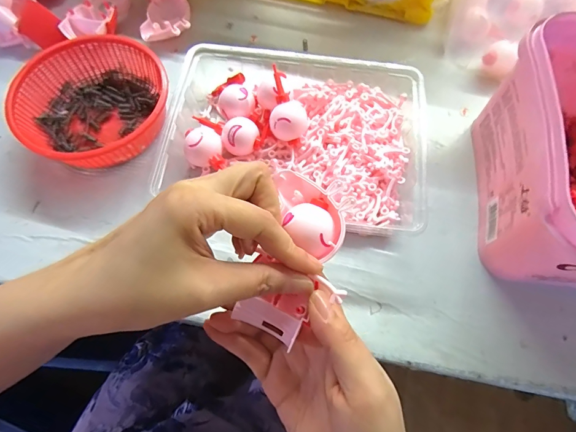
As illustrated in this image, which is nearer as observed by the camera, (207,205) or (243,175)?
(207,205)

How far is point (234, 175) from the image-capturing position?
0.197m

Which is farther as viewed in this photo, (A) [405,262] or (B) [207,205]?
(A) [405,262]

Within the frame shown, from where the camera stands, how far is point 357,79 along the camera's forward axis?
33.7 centimetres

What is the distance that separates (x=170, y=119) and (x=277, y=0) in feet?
0.773

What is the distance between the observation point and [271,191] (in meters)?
0.203

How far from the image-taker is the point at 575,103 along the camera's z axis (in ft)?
1.082

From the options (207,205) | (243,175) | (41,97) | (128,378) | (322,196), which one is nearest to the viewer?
(207,205)

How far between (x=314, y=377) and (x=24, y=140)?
291mm

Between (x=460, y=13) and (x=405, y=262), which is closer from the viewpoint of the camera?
(x=405, y=262)

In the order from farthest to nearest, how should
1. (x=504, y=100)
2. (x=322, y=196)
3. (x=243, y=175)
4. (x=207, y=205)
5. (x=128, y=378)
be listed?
(x=128, y=378)
(x=504, y=100)
(x=322, y=196)
(x=243, y=175)
(x=207, y=205)

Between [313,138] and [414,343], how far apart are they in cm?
19.4

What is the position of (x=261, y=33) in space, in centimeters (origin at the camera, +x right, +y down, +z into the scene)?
(-3.1, -21.5, 40.6)

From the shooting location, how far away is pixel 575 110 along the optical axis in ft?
1.100

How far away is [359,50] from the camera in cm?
40.5

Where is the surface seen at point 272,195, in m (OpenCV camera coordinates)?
(-0.009, -0.012, 0.203)

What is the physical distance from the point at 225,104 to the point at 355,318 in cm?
22.3

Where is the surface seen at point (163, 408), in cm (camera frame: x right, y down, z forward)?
(-16.1, 24.9, 44.9)

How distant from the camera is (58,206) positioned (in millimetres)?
317

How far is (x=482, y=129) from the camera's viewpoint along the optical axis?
0.328 meters

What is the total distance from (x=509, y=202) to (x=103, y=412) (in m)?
0.518

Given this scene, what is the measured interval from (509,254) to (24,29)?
52.9 cm

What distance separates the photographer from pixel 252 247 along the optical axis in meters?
0.211
